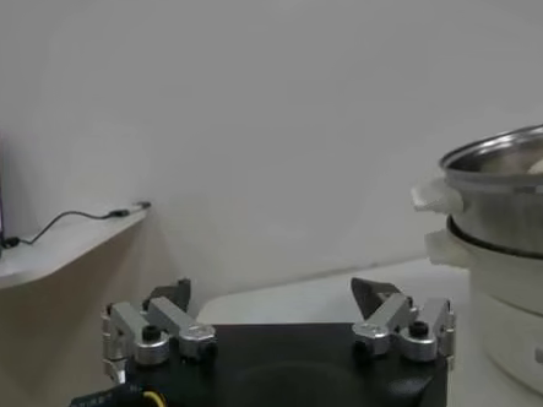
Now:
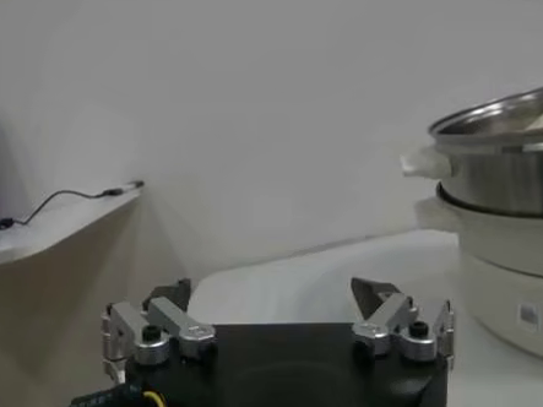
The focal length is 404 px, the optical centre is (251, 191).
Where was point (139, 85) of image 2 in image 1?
[148, 107]
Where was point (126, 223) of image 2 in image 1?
[131, 245]
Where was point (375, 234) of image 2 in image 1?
[382, 261]
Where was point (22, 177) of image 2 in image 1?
[29, 195]
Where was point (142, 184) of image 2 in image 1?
[149, 205]
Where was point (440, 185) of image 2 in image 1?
[451, 219]
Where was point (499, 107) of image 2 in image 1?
[510, 139]
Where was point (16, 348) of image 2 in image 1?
[16, 367]
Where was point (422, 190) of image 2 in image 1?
[432, 223]
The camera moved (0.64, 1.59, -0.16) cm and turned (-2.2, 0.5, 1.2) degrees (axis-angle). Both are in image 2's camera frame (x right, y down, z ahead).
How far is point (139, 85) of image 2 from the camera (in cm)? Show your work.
Same point in image 1: (148, 107)
Lens distortion: small
With the camera's turn undone = (148, 107) rotated by (2.2, -0.5, -1.2) degrees = (141, 93)
Shift in y = 93 - 85 = 8 px, too small to triangulate
Depth by eye: about 77.4 cm
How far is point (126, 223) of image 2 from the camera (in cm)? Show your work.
Same point in image 1: (131, 245)
Lens distortion: small
With the camera's turn undone = (131, 245) rotated by (2.2, -0.5, -1.2) degrees = (129, 232)
Shift in y = 232 - 223 = 9 px, too small to triangulate
Depth by eye: about 84.3 cm
